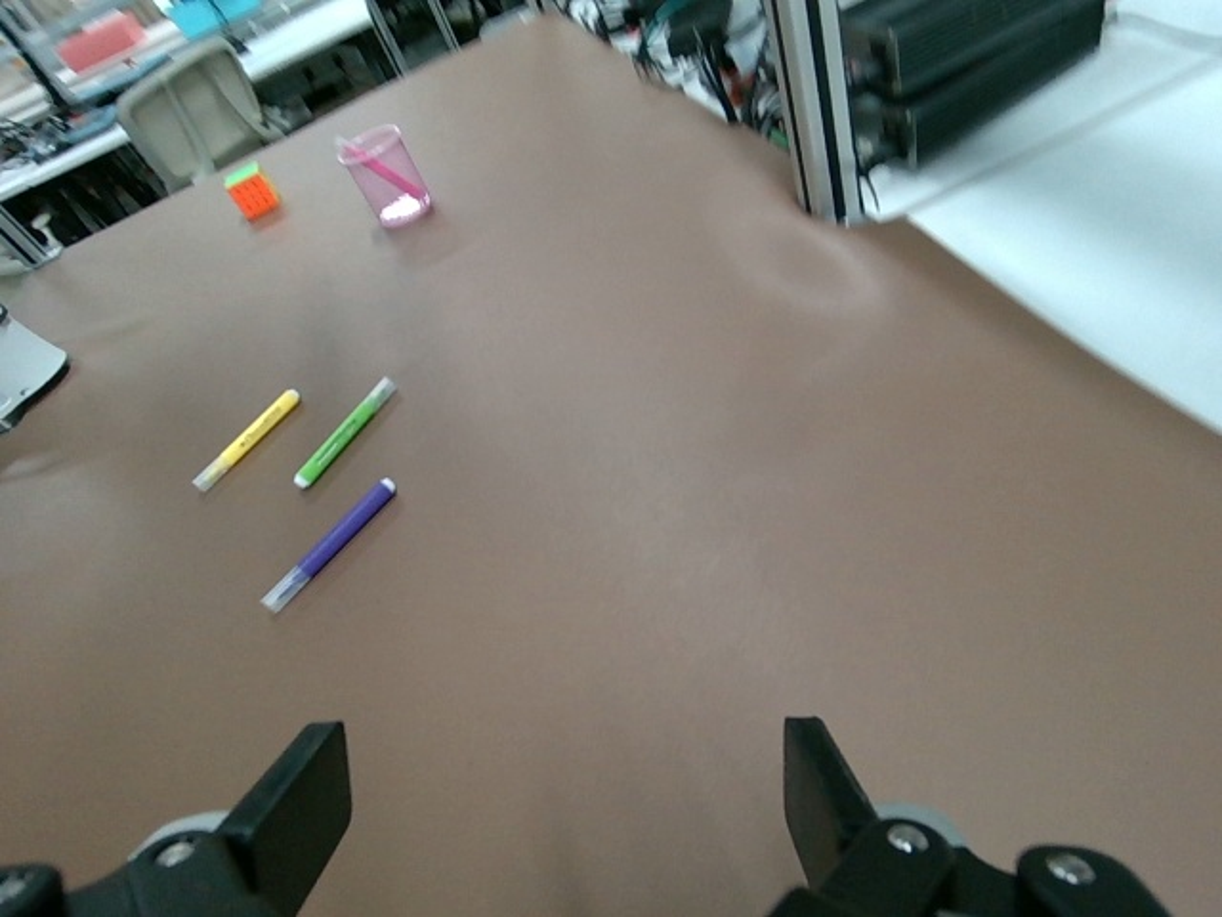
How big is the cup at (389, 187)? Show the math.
True size ≈ 12.6 cm
Endpoints: (363, 133), (406, 222)
Size in the image = √((406 − 363)² + (222 − 133)²) = 99 px
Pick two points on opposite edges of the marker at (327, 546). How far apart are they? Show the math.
True size ≈ 13.2 cm
Endpoints: (267, 607), (392, 481)
Size in the image = √((392 − 267)² + (607 − 481)²) = 177 px
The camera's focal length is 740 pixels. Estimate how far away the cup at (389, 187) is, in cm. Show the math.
Distance from the camera = focal length × true size ÷ size in the image = 740 × 12.6 ÷ 99 = 94.2 cm
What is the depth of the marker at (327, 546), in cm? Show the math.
Distance from the camera = focal length × true size ÷ size in the image = 740 × 13.2 ÷ 177 = 55.2 cm
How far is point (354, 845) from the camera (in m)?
0.407
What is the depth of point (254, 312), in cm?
94.7
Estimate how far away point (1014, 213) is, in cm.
60.3
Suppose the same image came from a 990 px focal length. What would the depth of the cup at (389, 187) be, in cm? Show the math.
Distance from the camera = focal length × true size ÷ size in the image = 990 × 12.6 ÷ 99 = 126.0 cm
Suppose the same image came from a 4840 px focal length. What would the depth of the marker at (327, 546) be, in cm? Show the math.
Distance from the camera = focal length × true size ÷ size in the image = 4840 × 13.2 ÷ 177 = 360.9 cm
